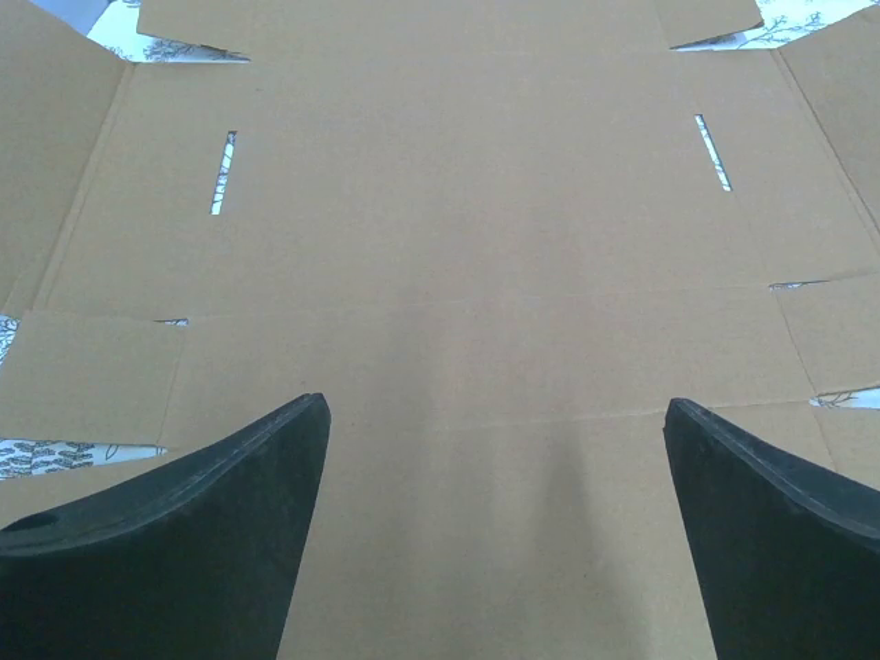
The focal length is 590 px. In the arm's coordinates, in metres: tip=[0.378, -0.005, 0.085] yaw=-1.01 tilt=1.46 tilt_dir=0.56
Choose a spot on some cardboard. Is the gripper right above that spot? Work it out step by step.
Cardboard: at (479, 261)
Going straight down, the gripper lands at: (494, 505)
Gap right in the picture: about -0.009 m
Gap up in the picture: about 0.112 m
Picture right, in the arm's axes = (cos(yaw), sin(yaw)) = (cos(-1.01), sin(-1.01)) = (0.532, -0.847)
Picture up, in the arm's axes = (-sin(yaw), cos(yaw)) = (0.847, 0.532)
Move = gap right * picture right + gap up * picture up = -0.009 * (0.532, -0.847) + 0.112 * (0.847, 0.532) = (0.090, 0.067) m
Goal = tip + move = (0.378, -0.005) + (0.090, 0.067) = (0.468, 0.062) m
Distance to move = sqrt(0.090^2 + 0.067^2) = 0.112 m
Lined up (within 0.02 m)? 0.112 >= 0.02, so no
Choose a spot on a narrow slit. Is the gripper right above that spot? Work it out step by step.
Narrow slit: at (701, 124)
Going straight down, the gripper lands at: (494, 505)
Gap right in the picture: about 0.113 m
Gap up in the picture: about 0.217 m
Picture right, in the arm's axes = (cos(yaw), sin(yaw)) = (cos(-1.01), sin(-1.01)) = (0.532, -0.847)
Picture up, in the arm's axes = (-sin(yaw), cos(yaw)) = (0.847, 0.532)
Move = gap right * picture right + gap up * picture up = 0.113 * (0.532, -0.847) + 0.217 * (0.847, 0.532) = (0.244, 0.020) m
Goal = tip + move = (0.378, -0.005) + (0.244, 0.020) = (0.622, 0.015) m
Distance to move = sqrt(0.244^2 + 0.020^2) = 0.245 m
Lined up (within 0.02 m)? 0.245 >= 0.02, so no
